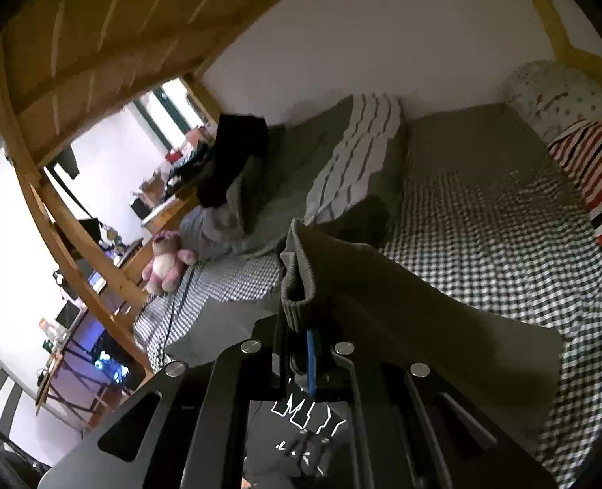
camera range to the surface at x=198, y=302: 802 millimetres
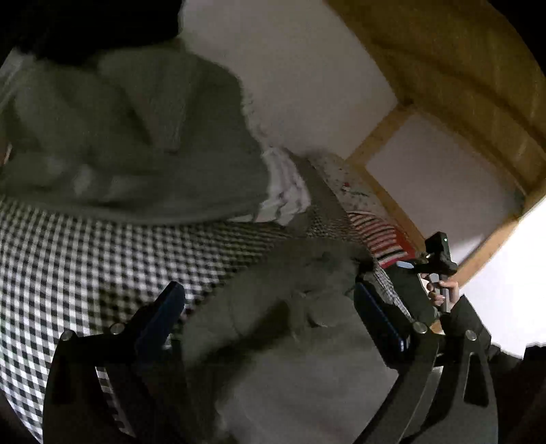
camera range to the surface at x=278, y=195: 471 millimetres
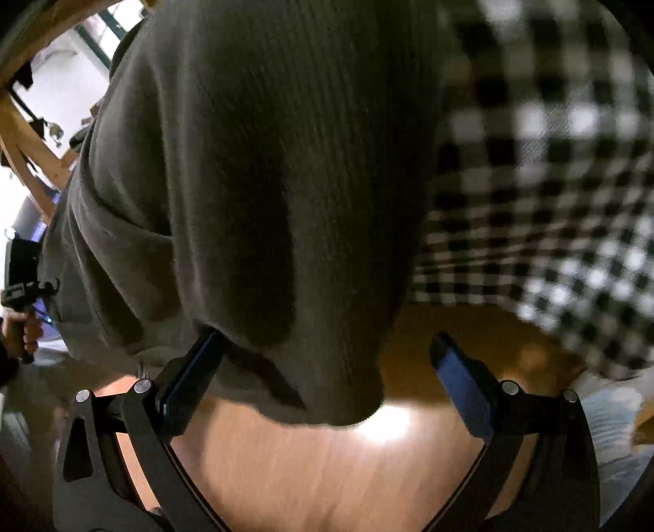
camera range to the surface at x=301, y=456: 383 millimetres
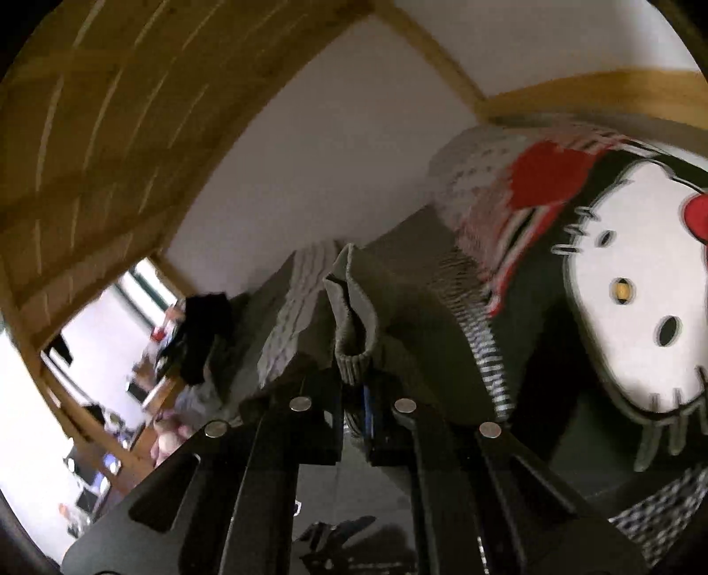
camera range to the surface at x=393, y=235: 1174 millimetres
